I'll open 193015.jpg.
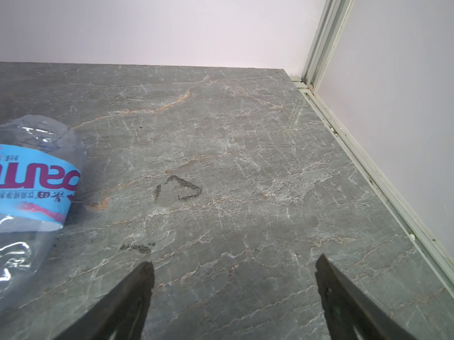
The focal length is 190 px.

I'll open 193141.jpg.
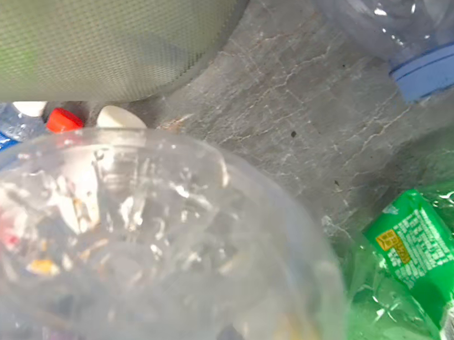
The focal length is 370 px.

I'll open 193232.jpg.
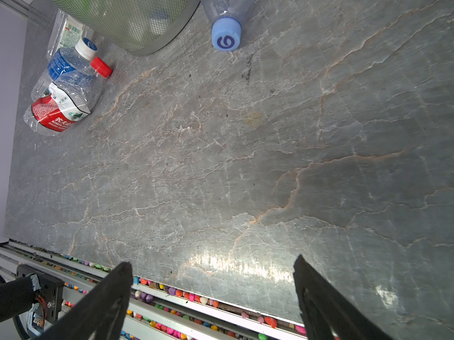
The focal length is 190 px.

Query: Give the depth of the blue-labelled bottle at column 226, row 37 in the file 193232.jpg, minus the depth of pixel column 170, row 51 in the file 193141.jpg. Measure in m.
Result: -0.031 m
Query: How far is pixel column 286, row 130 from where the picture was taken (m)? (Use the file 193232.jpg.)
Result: 0.203 m
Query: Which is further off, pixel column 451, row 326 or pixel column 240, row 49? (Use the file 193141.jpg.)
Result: pixel column 240, row 49
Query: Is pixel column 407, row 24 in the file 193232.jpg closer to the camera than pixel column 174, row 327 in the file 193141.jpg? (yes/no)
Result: no
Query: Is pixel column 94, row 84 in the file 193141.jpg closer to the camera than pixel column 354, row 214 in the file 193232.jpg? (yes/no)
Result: no
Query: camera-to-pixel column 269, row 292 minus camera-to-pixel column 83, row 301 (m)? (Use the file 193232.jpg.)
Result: 0.131 m
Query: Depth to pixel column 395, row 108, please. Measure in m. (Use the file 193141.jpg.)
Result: 0.239 m
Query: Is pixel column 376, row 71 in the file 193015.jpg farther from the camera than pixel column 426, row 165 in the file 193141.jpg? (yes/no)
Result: yes
